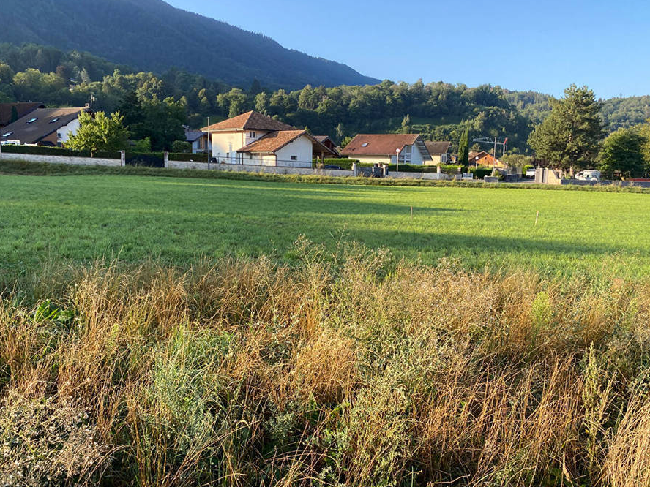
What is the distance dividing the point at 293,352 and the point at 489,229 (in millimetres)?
10212

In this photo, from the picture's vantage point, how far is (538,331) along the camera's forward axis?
12.3ft

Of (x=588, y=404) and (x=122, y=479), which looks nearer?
(x=122, y=479)

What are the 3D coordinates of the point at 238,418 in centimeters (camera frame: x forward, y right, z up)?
(271, -54, -111)

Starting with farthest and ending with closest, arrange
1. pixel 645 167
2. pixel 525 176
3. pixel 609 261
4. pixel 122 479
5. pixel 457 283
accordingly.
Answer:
pixel 525 176, pixel 645 167, pixel 609 261, pixel 457 283, pixel 122 479

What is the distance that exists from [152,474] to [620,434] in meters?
2.68

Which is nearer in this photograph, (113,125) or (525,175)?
(113,125)

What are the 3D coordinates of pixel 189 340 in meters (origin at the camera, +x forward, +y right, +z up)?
(3.13, -0.99, -0.71)

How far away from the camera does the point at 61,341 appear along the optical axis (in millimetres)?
3066

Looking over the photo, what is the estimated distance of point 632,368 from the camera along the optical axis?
3.42 metres

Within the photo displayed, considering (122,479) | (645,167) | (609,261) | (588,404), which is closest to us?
(122,479)

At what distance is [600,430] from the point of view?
2.70 meters

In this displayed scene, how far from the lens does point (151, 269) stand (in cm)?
508

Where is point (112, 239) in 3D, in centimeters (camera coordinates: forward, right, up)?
(800, -396, 8)

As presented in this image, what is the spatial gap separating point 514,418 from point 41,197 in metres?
16.6

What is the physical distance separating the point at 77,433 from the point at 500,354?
3.05 meters

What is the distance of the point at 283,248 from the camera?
8.05m

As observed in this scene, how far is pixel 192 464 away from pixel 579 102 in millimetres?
69837

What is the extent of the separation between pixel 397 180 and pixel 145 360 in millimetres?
38347

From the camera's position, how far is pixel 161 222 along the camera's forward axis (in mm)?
10200

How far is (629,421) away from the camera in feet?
8.70

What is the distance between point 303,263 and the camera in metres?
6.34
